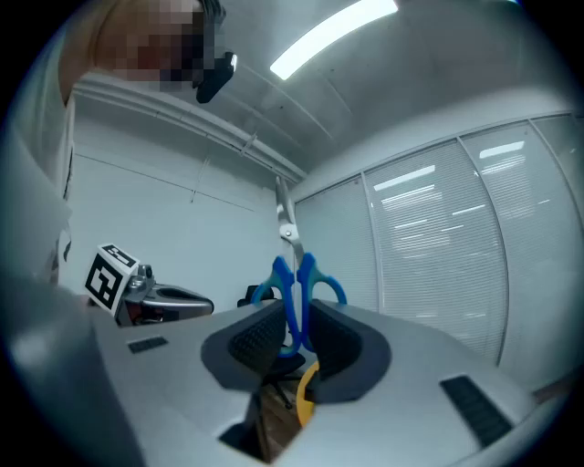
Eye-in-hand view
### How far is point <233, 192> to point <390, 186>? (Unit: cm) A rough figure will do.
approximately 188 cm

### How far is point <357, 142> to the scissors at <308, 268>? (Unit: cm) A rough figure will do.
approximately 203 cm

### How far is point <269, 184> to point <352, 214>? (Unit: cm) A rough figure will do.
approximately 148 cm

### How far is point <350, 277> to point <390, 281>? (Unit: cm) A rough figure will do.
approximately 38 cm

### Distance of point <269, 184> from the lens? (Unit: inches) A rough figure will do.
approximately 89 in

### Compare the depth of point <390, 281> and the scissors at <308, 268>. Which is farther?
point <390, 281>

